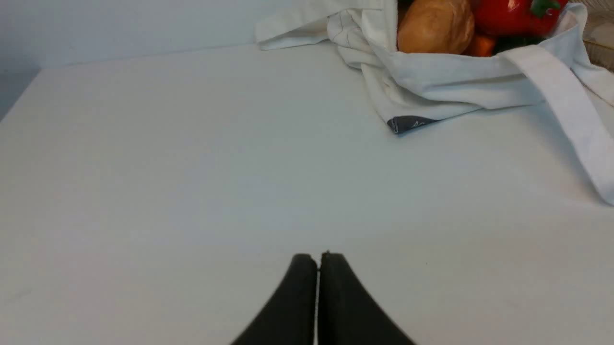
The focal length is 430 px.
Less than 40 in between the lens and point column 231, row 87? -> yes
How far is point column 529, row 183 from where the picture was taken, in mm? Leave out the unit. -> 321
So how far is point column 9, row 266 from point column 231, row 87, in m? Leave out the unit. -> 0.26
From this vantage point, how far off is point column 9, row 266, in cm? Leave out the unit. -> 30
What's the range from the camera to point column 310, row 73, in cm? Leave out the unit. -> 47
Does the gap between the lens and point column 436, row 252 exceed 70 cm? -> no
